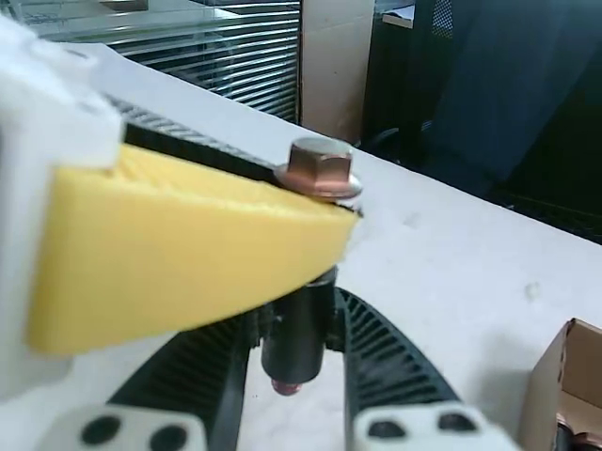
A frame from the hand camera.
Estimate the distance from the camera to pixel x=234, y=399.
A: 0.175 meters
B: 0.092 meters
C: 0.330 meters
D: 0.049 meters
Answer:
B
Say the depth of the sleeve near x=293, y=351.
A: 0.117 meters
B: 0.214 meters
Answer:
A
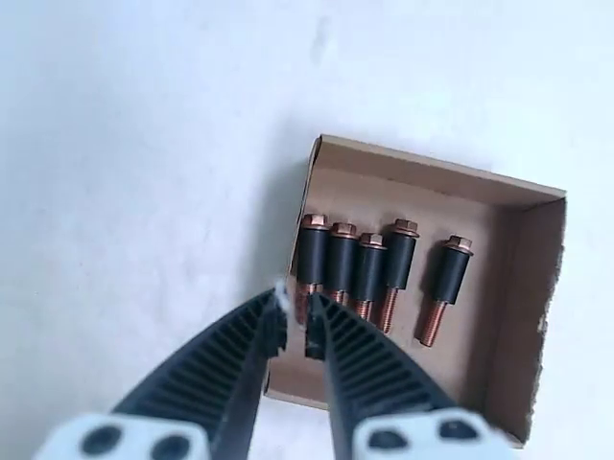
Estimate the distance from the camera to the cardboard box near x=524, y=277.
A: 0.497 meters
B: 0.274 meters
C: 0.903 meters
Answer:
B
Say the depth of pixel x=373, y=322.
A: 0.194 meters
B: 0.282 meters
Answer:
B
